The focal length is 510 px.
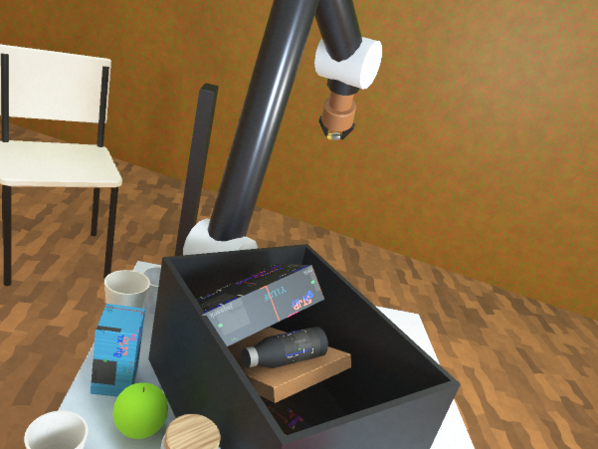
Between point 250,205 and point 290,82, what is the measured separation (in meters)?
0.243

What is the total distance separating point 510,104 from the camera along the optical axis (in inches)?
103.31

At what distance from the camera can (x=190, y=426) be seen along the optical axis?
0.649 metres

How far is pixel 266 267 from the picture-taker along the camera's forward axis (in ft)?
3.178

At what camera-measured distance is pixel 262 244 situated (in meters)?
2.772

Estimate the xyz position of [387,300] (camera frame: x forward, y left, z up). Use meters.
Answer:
(2.551, -0.440, -0.376)

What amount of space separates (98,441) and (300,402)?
1.146ft

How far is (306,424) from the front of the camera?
2.831 feet

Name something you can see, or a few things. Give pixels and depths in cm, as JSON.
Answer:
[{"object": "bottle", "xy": [287, 348], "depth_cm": 78.8}, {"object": "cup", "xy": [126, 286], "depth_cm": 101.2}]

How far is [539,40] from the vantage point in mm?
2492

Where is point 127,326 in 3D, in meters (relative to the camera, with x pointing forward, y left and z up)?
(0.798, 0.273, -0.162)

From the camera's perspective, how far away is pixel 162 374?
87.0 centimetres

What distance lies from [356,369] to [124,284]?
485 millimetres

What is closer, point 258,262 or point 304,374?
point 304,374

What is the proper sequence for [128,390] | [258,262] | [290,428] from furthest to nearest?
1. [258,262]
2. [290,428]
3. [128,390]

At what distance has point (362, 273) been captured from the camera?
108.04 inches

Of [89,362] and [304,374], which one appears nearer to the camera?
[304,374]

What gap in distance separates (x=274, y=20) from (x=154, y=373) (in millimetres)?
663
